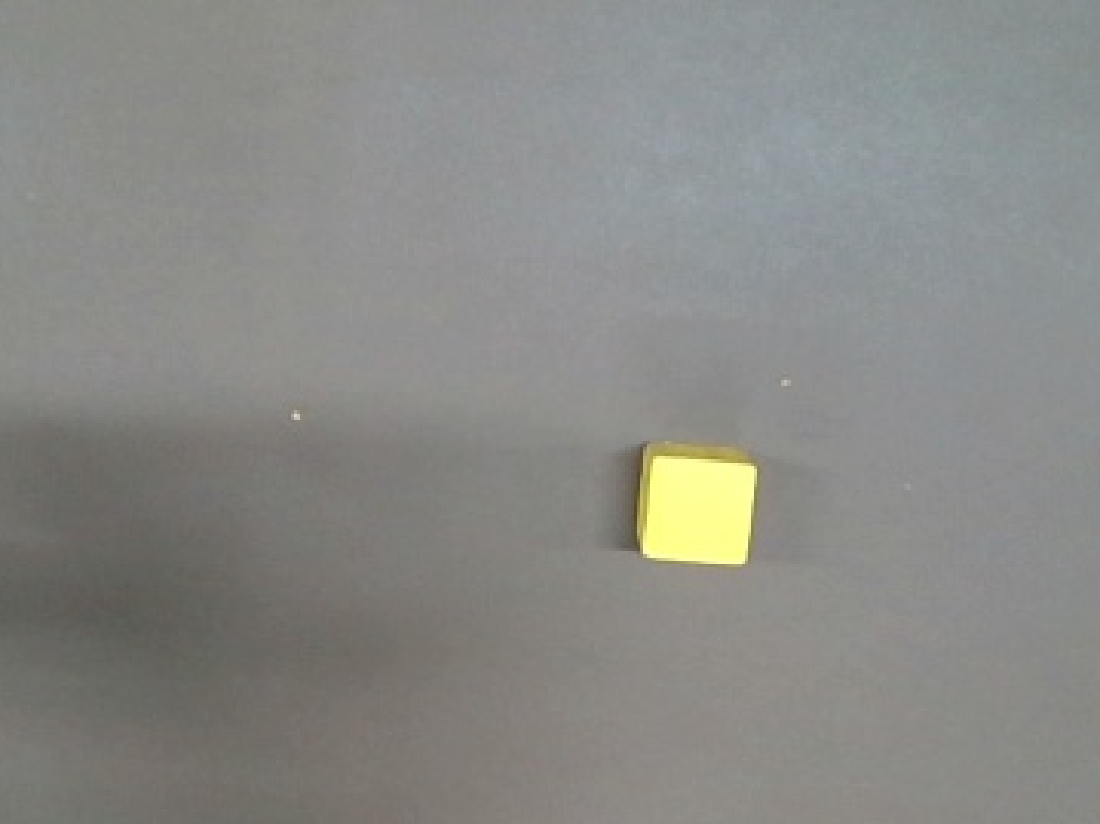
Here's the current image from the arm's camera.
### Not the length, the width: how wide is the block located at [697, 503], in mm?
54

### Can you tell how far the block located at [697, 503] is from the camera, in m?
0.556

